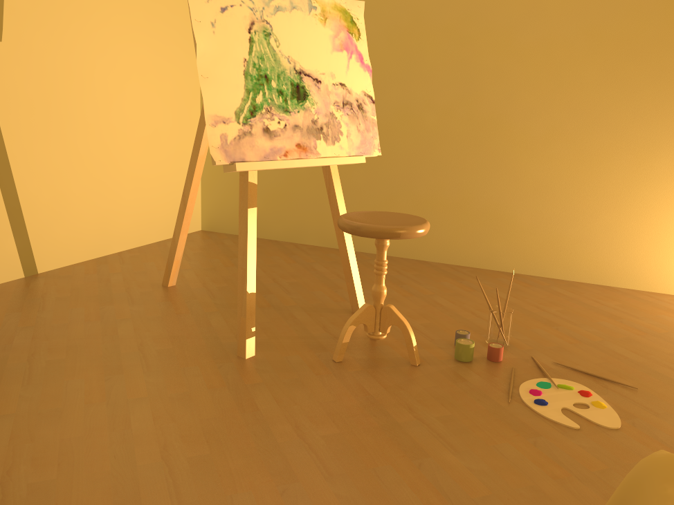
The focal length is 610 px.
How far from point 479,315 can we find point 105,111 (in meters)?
2.46

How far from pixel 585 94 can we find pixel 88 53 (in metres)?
2.82

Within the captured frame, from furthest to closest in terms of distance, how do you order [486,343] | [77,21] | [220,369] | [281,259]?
1. [281,259]
2. [77,21]
3. [486,343]
4. [220,369]

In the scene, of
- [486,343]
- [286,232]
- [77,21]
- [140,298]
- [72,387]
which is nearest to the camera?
[72,387]

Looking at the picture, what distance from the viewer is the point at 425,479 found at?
1619 mm

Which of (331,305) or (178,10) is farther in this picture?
(178,10)

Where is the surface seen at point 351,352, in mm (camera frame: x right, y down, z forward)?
(57, 401, 2449)

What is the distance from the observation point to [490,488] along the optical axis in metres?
1.60

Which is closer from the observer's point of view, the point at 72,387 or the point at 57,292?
the point at 72,387

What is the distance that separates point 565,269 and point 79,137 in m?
2.95

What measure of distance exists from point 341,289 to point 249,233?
1.06 m

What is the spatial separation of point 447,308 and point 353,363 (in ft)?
2.88

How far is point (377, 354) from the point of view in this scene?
2.45m

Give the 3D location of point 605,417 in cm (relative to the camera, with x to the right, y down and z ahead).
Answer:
(87, 54, 200)

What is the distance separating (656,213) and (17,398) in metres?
3.26

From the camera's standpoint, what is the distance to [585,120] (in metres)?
3.51

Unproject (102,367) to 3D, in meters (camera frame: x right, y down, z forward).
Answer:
(-0.85, 0.42, 2.21)

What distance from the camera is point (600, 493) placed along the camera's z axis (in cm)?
160

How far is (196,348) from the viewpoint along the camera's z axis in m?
2.42

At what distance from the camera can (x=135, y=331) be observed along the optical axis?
2.57 meters

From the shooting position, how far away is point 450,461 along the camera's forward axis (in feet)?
5.62

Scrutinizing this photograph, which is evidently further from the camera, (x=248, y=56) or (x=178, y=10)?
(x=178, y=10)

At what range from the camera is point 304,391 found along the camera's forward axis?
2.09 metres
